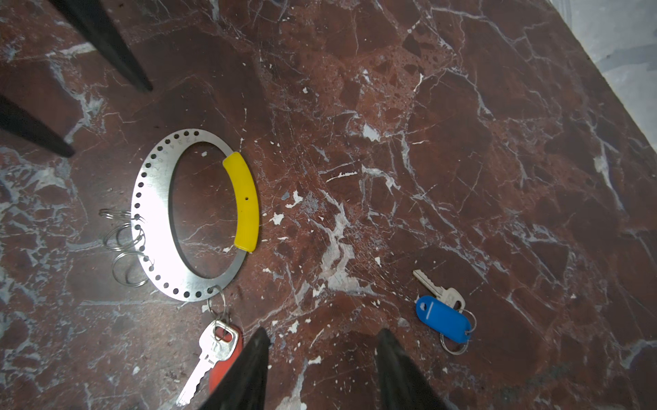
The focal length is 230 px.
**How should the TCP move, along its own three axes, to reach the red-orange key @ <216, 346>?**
Left 7.3 cm, down 7.1 cm and forward 4.5 cm

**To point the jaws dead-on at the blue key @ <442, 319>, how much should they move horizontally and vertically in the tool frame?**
Right 10.5 cm and down 8.0 cm

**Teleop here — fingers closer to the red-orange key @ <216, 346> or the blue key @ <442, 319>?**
The red-orange key

